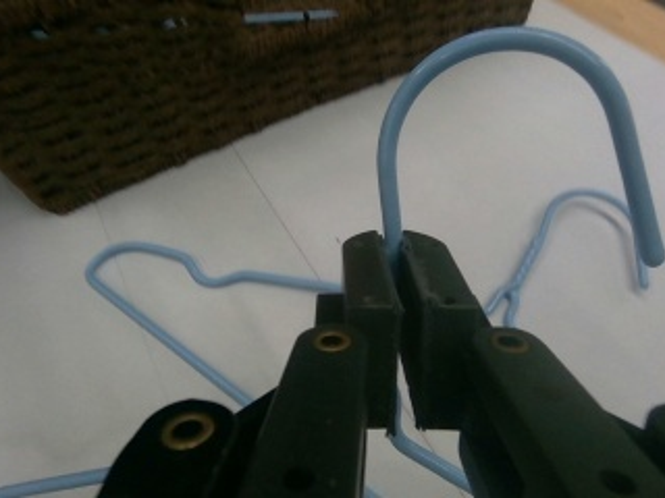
What depth does the camera see the surface at (119, 210) at? -> ~27.7 cm
What depth does the camera see the surface at (614, 202) at? -> ~25.2 cm
What depth does the camera see the surface at (82, 376) at? -> ~22.3 cm
